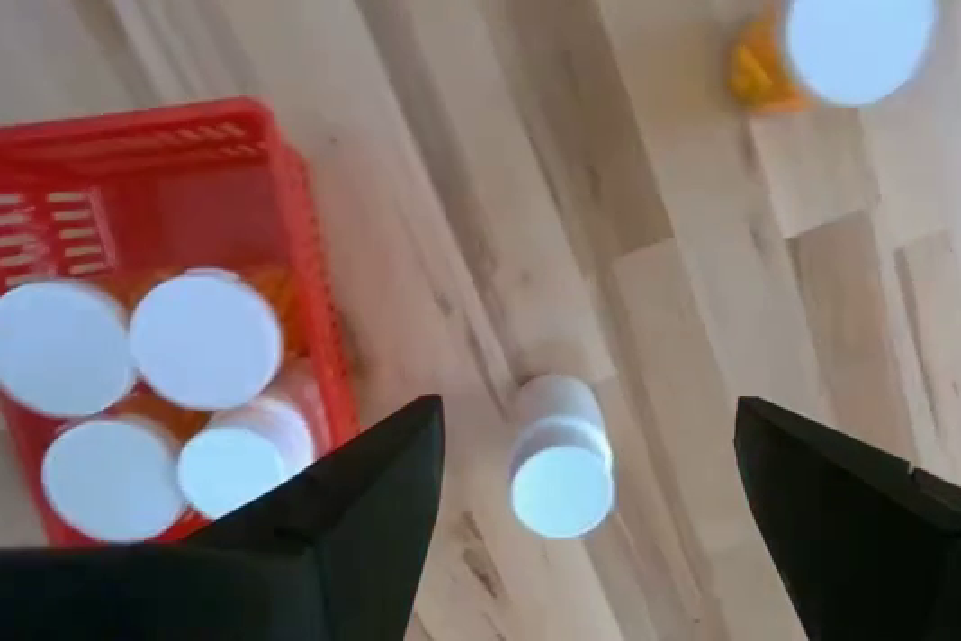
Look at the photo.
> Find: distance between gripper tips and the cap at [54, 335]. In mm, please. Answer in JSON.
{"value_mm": 179}
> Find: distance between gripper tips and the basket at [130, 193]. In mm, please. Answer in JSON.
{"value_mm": 230}
